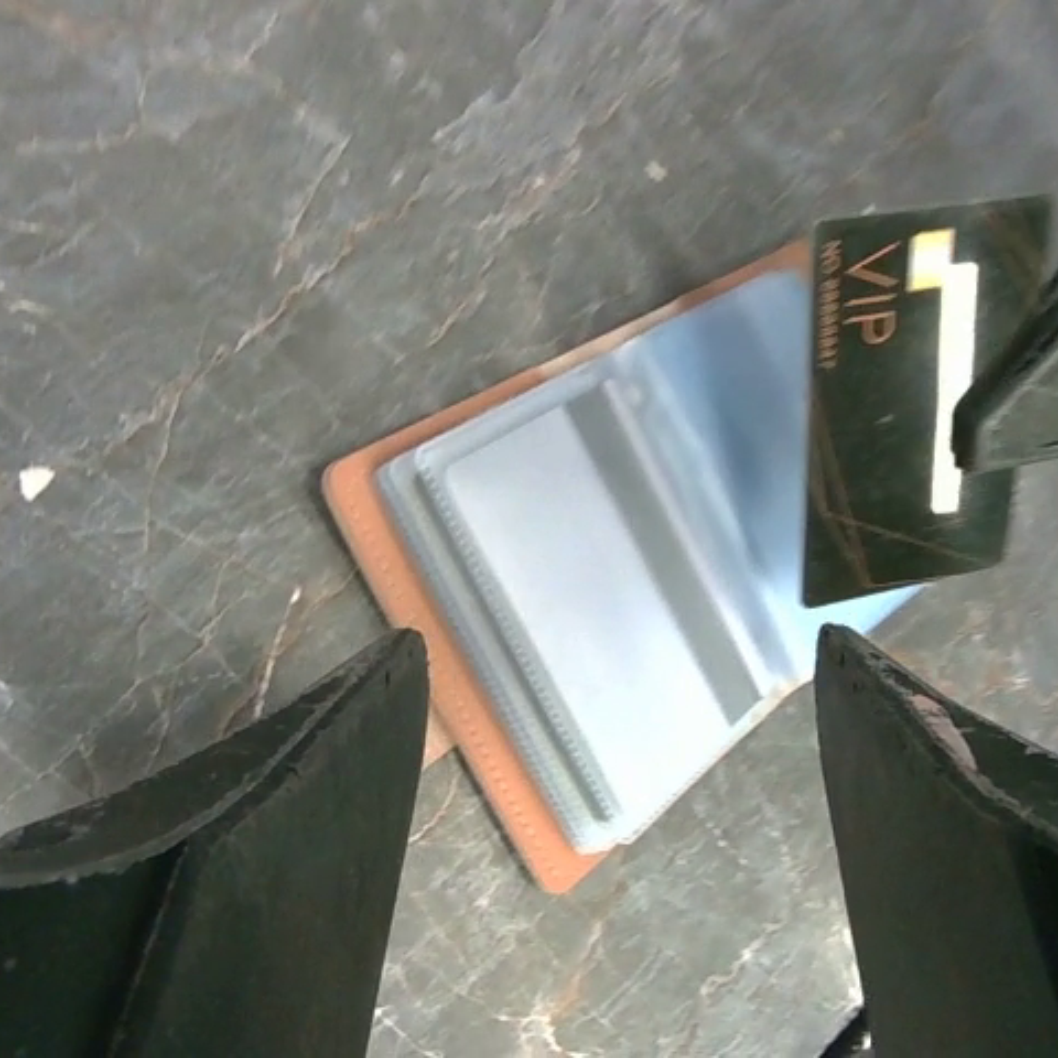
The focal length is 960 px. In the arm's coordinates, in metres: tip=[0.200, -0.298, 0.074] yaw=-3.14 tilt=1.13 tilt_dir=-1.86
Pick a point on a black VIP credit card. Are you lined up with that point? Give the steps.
Black VIP credit card: pixel (922, 274)
Going straight down, the gripper lands at: (473, 662)
Error right in the image ≈ 0.063 m
Error up in the image ≈ 0.073 m
Image right, in the arm's axes = (cos(yaw), sin(yaw)) = (cos(-3.14), sin(-3.14)) = (-1.000, -0.002)
Image up, in the arm's axes = (-sin(yaw), cos(yaw)) = (0.002, -1.000)
Move = error right * image right + error up * image up = 0.063 * (-1.000, -0.002) + 0.073 * (0.002, -1.000) = (-0.063, -0.073) m
Goal = tip + move = (0.200, -0.298) + (-0.063, -0.073) = (0.137, -0.371) m
Length of the move = sqrt((-0.063)^2 + (-0.073)^2) = 0.096 m
Lined up (within 0.02 m)? 0.096 >= 0.02, so no
